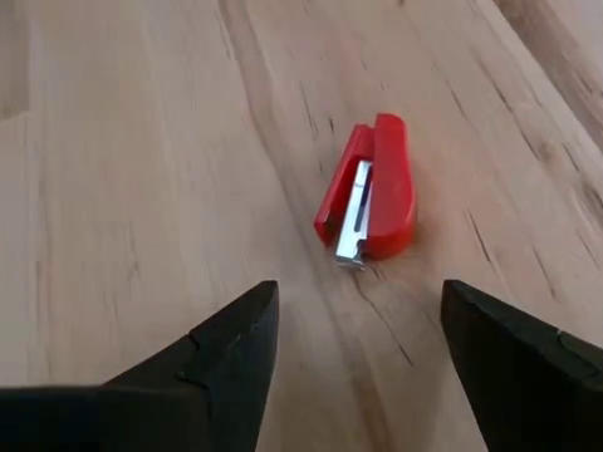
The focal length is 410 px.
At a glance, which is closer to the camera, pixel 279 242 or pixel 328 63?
pixel 279 242

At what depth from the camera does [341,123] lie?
5.51 inches

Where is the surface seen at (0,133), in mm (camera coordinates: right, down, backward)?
(-118, -36, -167)

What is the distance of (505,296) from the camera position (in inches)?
4.25

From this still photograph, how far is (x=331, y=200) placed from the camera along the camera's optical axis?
11.2 centimetres

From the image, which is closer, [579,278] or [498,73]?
[579,278]

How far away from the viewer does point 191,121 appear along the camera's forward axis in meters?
0.152

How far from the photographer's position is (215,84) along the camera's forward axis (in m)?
0.157

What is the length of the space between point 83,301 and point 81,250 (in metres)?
0.018

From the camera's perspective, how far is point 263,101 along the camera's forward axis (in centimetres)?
15.0

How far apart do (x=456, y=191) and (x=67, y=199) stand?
0.133 meters

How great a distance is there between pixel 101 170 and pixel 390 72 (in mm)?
110

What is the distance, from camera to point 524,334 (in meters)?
0.070

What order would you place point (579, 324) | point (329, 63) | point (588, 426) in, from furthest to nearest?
point (329, 63) → point (579, 324) → point (588, 426)

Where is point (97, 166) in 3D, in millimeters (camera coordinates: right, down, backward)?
(-74, -22, -152)

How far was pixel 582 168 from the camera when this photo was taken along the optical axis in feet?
0.386

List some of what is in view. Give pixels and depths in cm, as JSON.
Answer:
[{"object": "small red stapler", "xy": [372, 188], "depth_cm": 11.0}]

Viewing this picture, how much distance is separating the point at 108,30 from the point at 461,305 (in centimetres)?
18.0
